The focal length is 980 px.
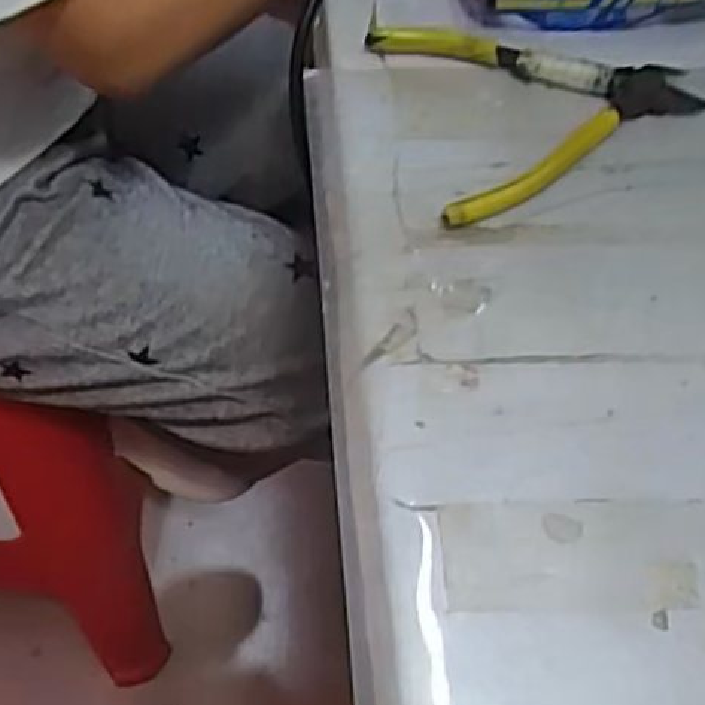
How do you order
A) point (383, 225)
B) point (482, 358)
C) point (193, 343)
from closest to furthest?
point (482, 358)
point (383, 225)
point (193, 343)

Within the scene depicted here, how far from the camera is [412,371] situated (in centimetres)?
35.8

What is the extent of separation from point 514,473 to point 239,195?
1.454 feet

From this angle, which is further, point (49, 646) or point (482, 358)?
point (49, 646)

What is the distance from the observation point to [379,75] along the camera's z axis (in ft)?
1.60

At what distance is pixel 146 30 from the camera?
520 millimetres

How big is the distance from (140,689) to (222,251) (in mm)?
613

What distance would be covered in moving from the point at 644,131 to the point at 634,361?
144mm

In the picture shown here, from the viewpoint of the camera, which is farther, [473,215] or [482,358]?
[473,215]

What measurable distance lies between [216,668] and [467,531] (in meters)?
0.83

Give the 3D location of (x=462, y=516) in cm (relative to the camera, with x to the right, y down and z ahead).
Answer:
(3.6, 5.3, 31.5)

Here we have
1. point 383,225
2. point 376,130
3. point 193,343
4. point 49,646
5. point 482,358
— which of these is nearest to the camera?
point 482,358

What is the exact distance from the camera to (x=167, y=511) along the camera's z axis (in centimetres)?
116.1

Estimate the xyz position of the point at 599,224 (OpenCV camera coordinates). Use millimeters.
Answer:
(101, -51, 418)

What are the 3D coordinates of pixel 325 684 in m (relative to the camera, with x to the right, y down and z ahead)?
(-0.029, 0.364, 1.038)

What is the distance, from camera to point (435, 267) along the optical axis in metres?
0.39

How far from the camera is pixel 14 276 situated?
61.5 cm

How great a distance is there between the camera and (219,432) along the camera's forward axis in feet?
2.30

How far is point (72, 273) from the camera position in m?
0.62

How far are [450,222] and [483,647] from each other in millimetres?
184

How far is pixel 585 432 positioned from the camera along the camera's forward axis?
1.123 feet

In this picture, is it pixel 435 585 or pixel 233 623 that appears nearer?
pixel 435 585

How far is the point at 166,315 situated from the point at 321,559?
546mm
